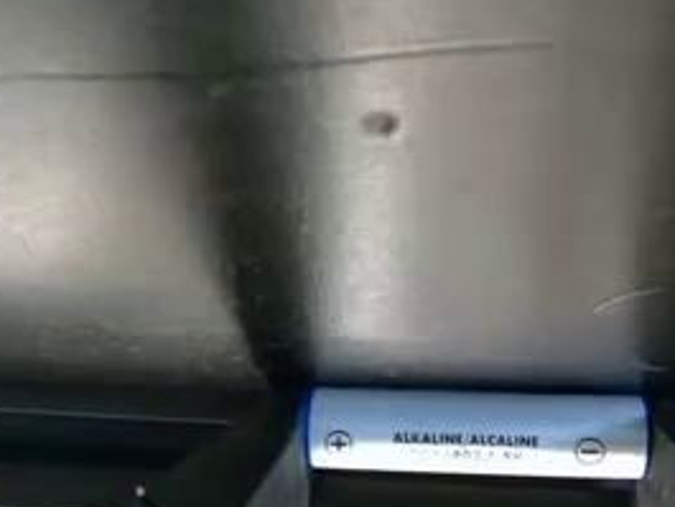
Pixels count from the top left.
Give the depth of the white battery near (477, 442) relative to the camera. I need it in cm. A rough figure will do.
roughly 10cm
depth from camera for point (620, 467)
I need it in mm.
roughly 94mm
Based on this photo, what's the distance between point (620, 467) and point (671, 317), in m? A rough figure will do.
roughly 0.03m
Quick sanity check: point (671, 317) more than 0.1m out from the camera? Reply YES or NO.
NO
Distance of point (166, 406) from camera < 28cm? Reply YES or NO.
YES
